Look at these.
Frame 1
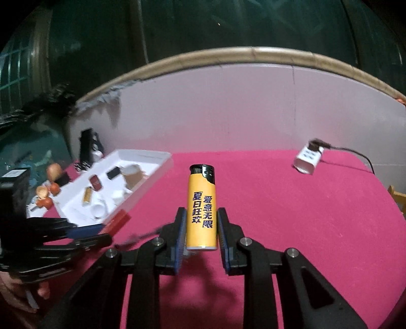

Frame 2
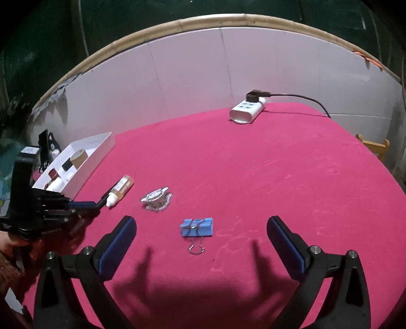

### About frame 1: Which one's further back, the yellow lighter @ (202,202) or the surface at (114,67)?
the surface at (114,67)

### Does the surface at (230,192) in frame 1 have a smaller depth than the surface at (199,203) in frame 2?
no

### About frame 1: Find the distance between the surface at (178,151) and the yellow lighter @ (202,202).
15.2 inches

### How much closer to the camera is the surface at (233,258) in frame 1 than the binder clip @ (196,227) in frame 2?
3.2 inches

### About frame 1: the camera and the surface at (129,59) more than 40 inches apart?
no

